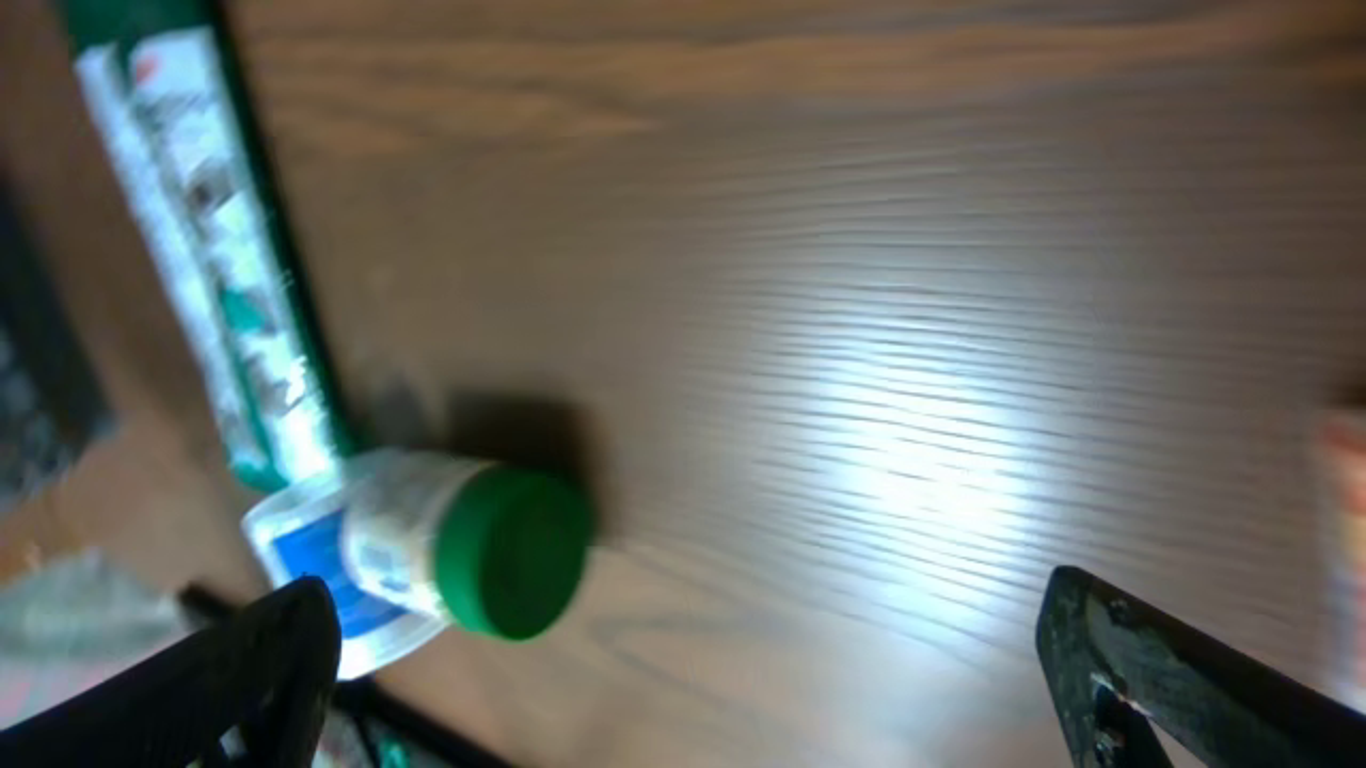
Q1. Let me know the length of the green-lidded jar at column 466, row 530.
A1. Approx. 3.9 inches.

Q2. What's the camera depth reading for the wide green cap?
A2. Approx. 10.2 inches.

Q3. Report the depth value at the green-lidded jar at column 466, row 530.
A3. Approx. 9.9 inches.

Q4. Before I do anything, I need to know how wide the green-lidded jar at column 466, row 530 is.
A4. Approx. 2.4 inches.

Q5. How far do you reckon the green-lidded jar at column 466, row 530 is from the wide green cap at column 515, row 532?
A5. Approx. 0.7 inches.

